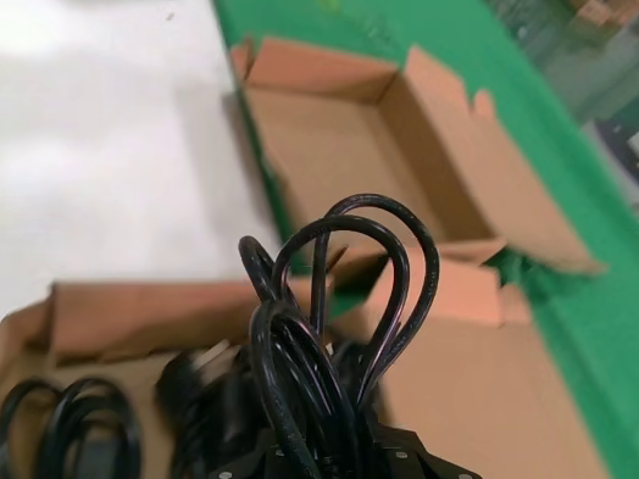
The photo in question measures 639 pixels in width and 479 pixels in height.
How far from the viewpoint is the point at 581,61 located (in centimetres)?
366.2

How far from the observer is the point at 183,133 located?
1.398ft

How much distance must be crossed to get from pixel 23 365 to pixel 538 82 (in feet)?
2.863

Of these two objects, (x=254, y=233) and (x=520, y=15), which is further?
(x=520, y=15)

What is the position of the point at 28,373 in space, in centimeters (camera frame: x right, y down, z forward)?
(-15.9, 7.3, 25.2)

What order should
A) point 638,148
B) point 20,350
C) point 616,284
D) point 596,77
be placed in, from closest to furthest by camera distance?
point 20,350 < point 616,284 < point 638,148 < point 596,77

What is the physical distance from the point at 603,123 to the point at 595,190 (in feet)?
6.213

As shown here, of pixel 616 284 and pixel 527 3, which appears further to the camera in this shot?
pixel 527 3

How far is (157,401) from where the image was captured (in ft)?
0.932

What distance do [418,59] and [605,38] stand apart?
15.123ft

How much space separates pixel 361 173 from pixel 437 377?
22.3 centimetres

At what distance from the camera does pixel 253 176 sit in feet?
1.420

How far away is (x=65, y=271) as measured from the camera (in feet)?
1.024

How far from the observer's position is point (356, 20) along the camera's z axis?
687 mm

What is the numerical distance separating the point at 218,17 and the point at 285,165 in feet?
0.753

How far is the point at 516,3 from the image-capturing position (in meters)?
3.840

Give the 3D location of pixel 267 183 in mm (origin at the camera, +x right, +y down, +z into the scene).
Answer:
(-47, -50, 432)

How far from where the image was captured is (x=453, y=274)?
0.401m

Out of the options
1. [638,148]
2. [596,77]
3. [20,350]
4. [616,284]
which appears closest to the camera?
[20,350]

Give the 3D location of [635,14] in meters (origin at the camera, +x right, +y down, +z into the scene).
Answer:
(2.957, -2.110, 4.577)

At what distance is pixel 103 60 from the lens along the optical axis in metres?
0.438

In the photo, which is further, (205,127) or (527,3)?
(527,3)

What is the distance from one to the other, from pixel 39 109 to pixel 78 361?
220mm
